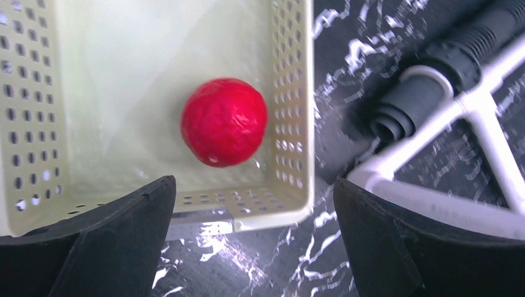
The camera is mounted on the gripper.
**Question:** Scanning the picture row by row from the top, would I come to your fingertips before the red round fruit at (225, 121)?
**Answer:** No.

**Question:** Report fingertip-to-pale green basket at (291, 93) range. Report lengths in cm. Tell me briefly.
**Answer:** I estimate 11.3 cm.

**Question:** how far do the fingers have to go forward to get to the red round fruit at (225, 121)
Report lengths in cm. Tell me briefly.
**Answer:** About 6.5 cm, forward only.

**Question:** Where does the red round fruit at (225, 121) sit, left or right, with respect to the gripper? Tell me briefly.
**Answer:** Left, judging by the image.

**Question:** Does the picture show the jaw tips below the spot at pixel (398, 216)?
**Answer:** No.

